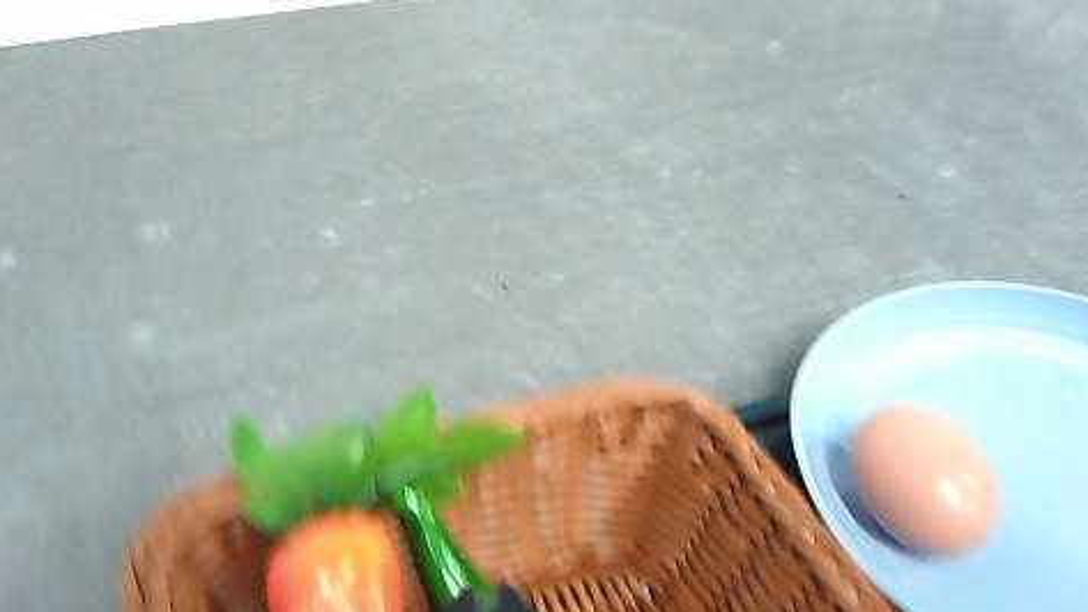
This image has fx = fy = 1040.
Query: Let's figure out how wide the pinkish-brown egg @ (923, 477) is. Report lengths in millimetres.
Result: About 57 millimetres.
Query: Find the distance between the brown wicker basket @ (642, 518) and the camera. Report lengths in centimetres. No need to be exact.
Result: 36 centimetres from the camera.
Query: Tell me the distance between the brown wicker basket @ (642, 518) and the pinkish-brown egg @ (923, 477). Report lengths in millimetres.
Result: That's roughly 103 millimetres.
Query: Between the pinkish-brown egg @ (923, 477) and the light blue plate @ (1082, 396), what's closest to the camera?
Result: Looks like the pinkish-brown egg.
